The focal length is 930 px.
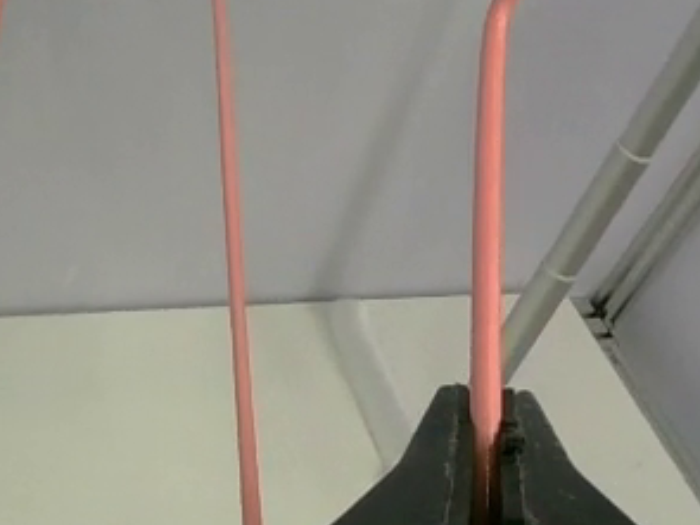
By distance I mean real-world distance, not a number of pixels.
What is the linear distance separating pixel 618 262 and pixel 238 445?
479 millimetres

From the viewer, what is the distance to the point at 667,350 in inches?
37.12

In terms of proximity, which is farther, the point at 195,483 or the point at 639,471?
the point at 639,471

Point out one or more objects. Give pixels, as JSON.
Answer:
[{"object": "pink hanger", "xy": [487, 195]}]

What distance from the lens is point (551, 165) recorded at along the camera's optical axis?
0.812 meters

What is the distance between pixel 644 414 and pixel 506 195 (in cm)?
27.0

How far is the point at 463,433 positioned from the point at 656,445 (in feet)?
2.607

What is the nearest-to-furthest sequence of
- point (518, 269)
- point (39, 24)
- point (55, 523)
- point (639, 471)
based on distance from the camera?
1. point (39, 24)
2. point (55, 523)
3. point (639, 471)
4. point (518, 269)

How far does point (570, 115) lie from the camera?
77.2cm

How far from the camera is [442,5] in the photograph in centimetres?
64.2

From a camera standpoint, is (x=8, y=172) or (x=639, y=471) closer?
(x=8, y=172)

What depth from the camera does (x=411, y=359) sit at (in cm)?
82.7

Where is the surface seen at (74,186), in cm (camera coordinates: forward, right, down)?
(65.6, -18.0, -5.0)

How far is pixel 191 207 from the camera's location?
0.706 meters

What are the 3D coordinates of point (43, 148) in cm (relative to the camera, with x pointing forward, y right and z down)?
(62.5, -18.9, -7.1)

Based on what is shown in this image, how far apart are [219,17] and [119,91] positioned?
0.080 m

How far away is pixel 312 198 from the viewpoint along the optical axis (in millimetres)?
739

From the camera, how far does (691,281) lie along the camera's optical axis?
2.990 ft
